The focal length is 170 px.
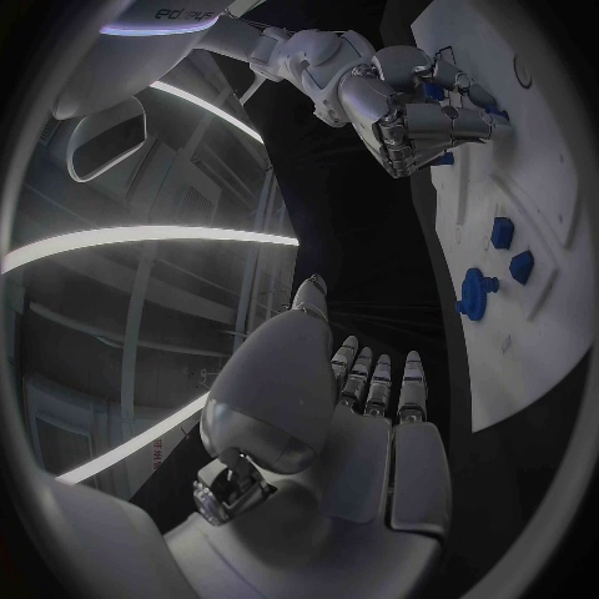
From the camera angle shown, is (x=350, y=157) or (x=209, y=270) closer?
(x=350, y=157)

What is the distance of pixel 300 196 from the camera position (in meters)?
1.54

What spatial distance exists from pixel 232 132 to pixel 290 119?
1.92 meters

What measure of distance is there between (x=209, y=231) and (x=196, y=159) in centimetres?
138.6

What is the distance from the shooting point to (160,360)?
182.7 centimetres

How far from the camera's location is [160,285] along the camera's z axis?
1.57 m

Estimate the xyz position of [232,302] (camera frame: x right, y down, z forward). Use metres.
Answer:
(-1.034, 0.024, 2.414)

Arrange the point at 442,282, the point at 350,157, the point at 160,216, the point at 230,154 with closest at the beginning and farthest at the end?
the point at 442,282, the point at 350,157, the point at 160,216, the point at 230,154

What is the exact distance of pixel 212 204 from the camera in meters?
2.19

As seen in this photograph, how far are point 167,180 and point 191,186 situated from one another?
1.187 ft

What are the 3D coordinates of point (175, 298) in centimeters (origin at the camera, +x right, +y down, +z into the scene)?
(-154.7, -1.7, 173.0)

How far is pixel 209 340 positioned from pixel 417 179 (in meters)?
2.68

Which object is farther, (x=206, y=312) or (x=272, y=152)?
(x=206, y=312)

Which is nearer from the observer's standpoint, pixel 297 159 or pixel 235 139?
pixel 297 159

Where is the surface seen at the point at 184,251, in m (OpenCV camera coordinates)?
(-1.550, -0.520, 1.876)

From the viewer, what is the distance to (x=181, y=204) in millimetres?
1835

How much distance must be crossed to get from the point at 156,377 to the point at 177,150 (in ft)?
8.71

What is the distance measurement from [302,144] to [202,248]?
1.71 m

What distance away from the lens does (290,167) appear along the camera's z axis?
4.554 ft

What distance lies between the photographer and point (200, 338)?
2.17m

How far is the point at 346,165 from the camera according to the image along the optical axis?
1.13 metres

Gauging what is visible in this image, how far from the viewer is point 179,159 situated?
167.6 cm

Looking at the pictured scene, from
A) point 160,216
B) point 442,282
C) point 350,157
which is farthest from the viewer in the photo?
point 160,216
